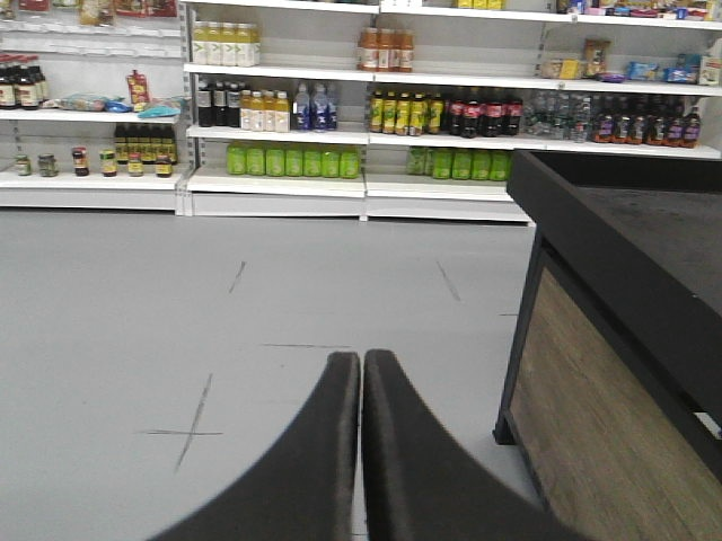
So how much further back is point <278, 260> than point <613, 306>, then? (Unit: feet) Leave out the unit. 5.2
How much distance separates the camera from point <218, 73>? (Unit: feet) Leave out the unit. 9.1
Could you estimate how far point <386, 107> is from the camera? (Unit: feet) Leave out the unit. 9.1
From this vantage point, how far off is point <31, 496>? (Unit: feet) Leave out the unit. 3.9
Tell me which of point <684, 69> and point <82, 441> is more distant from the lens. point <684, 69>
